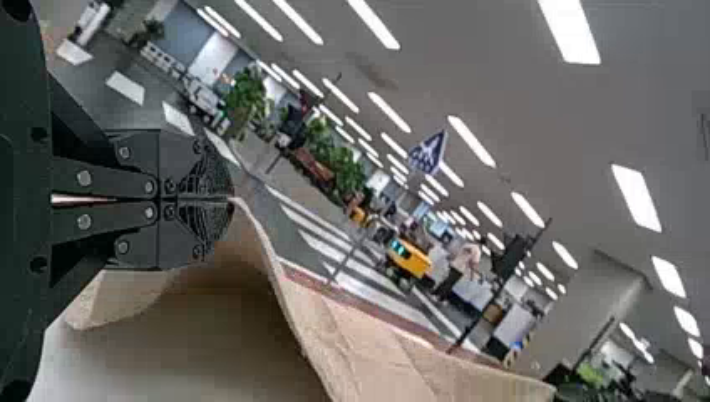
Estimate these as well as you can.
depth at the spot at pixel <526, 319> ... 6504mm
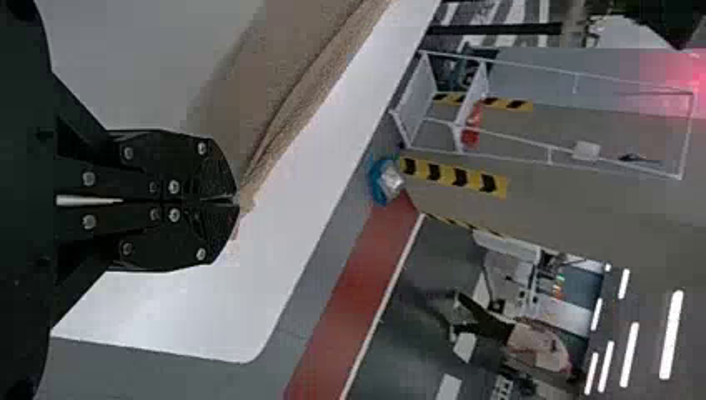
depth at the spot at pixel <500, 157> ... 2239mm
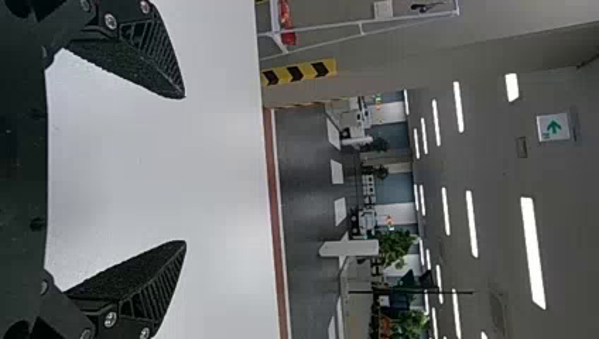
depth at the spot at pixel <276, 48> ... 2235mm
